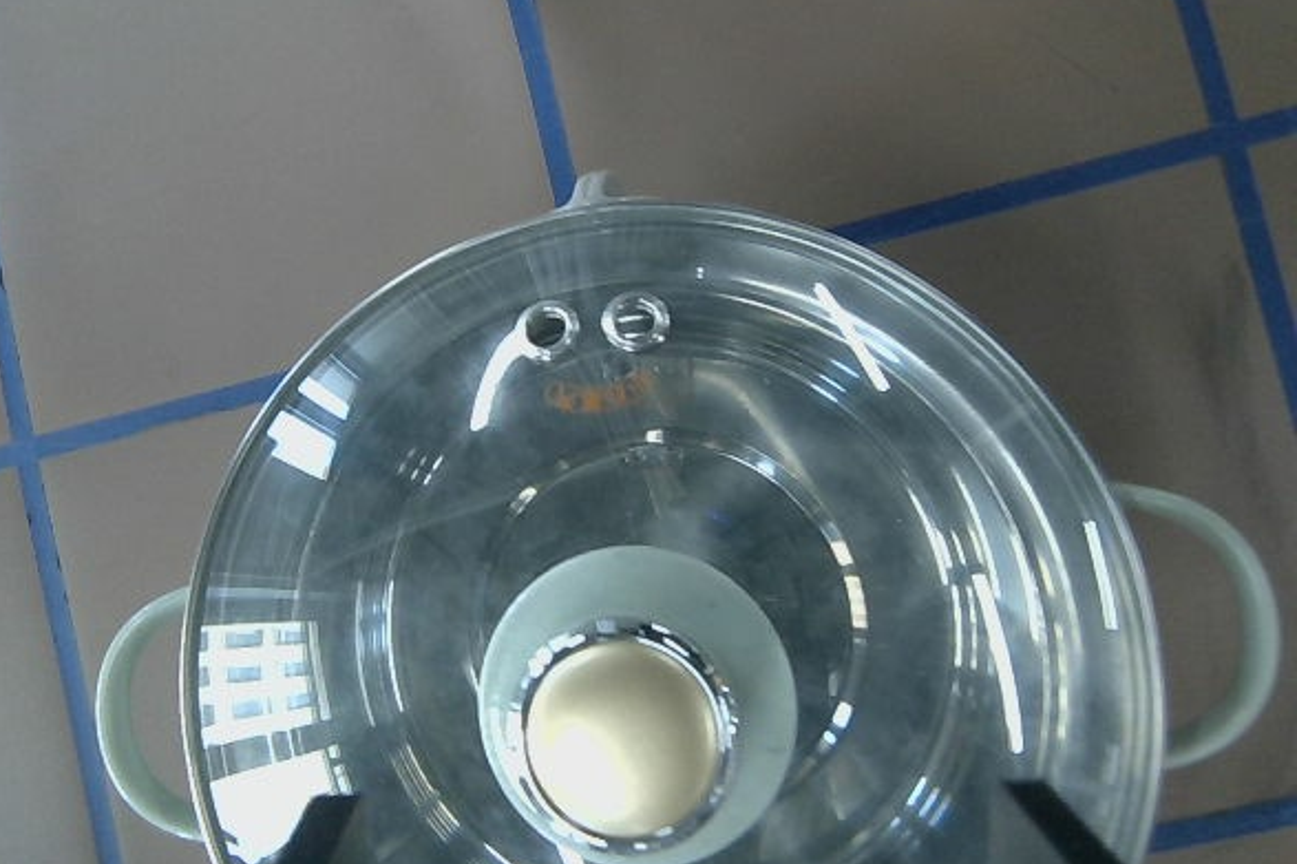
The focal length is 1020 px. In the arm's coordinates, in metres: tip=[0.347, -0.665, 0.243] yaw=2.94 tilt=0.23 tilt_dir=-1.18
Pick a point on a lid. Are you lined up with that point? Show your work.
Lid: at (657, 553)
Spot straight below the gripper: (683, 760)
Error right in the picture: about -0.006 m
Error up in the picture: about 0.039 m
Picture right, in the arm's axes = (cos(yaw), sin(yaw)) = (cos(2.94), sin(2.94)) = (-0.980, 0.200)
Picture up, in the arm's axes = (-sin(yaw), cos(yaw)) = (-0.200, -0.980)
Move = error right * picture right + error up * picture up = -0.006 * (-0.980, 0.200) + 0.039 * (-0.200, -0.980) = (-0.002, -0.039) m
New position = tip + move = (0.347, -0.665) + (-0.002, -0.039) = (0.345, -0.704) m
Distance to move = sqrt((-0.002)^2 + (-0.039)^2) = 0.039 m
Lined up (within 0.02 m)? 0.039 >= 0.02, so no
